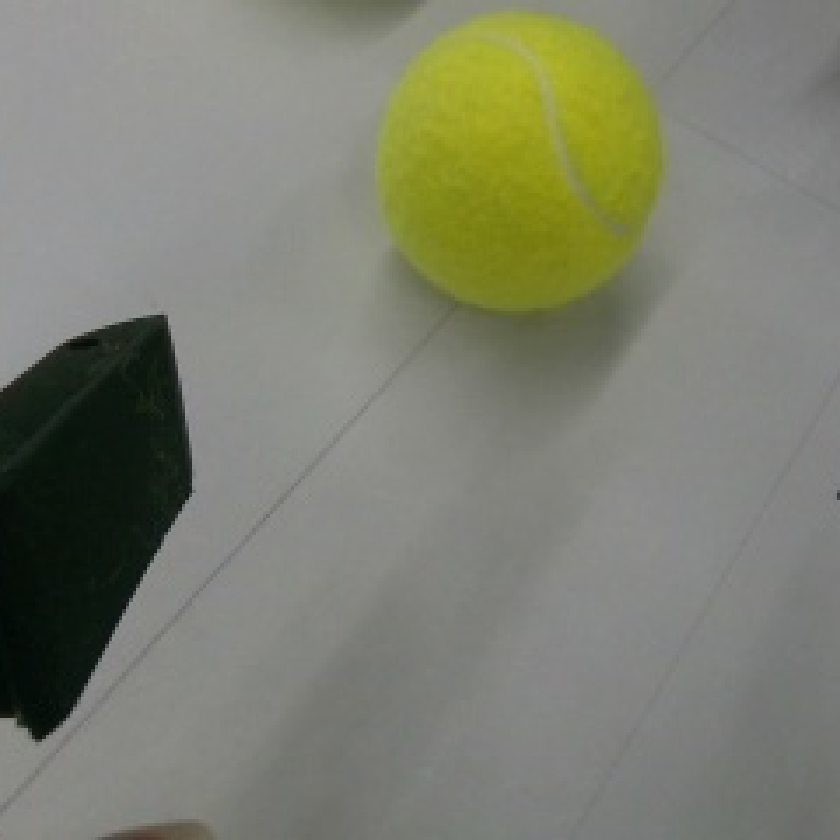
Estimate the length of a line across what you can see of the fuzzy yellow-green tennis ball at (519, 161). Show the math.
True span ≈ 6.0 cm
Edge pixels: (379, 161), (659, 161)
Span in pixels = 659 - 379 = 280 px
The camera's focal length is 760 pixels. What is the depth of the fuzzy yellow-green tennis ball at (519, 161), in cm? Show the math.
Depth = focal length * true span / span in pixels = 760 * 6.0 / 280 = 16.3 cm
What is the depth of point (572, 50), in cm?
15.3
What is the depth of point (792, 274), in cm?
21.3
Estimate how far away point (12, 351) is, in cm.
18.4
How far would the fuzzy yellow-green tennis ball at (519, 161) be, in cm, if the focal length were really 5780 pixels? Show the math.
Depth = focal length * true span / span in pixels = 5780 * 6.0 / 280 = 123.9 cm
